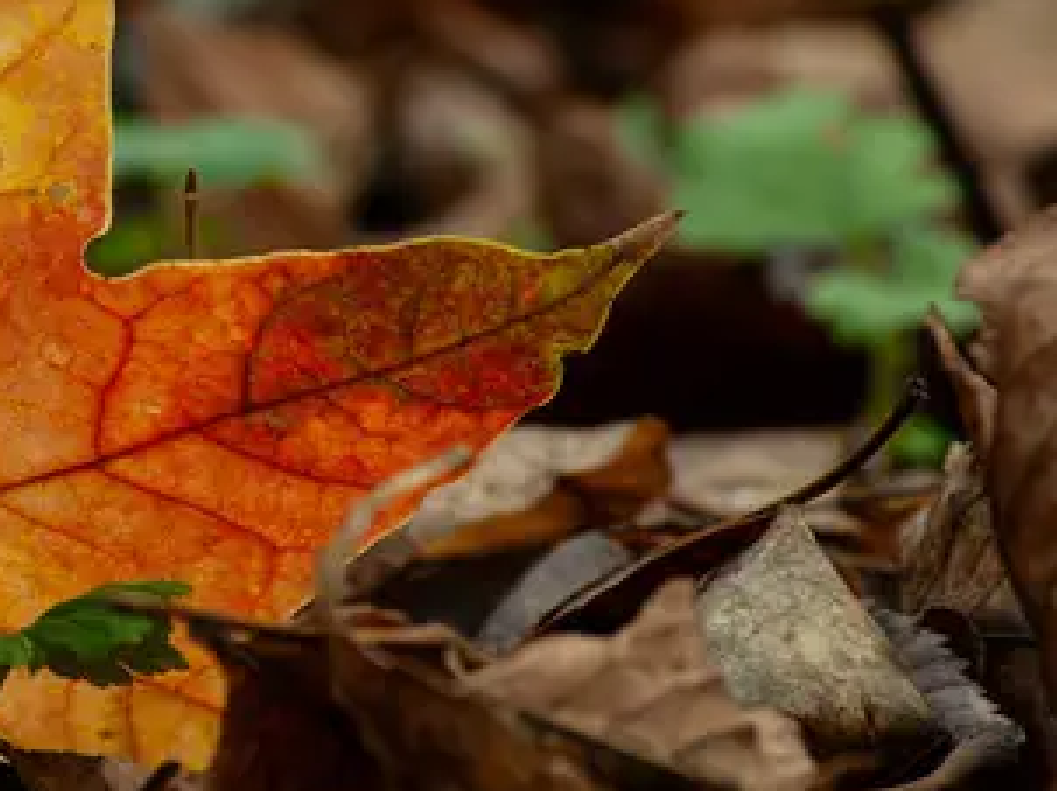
Is the camera more than 390mm away from the green plant sprout at (827, 218)? True or false? false
Straight-line distance, the surface at (169, 337) to the green plant sprout at (827, 218)? 129mm
What's the spatial distance between the surface at (1023, 348) and the surface at (442, 418)? 29mm
Between the surface at (813, 5) and the surface at (169, 337), what's closest to the camera? the surface at (169, 337)
Please tell me the depth of the surface at (1023, 348) as seen from the camera. 182mm
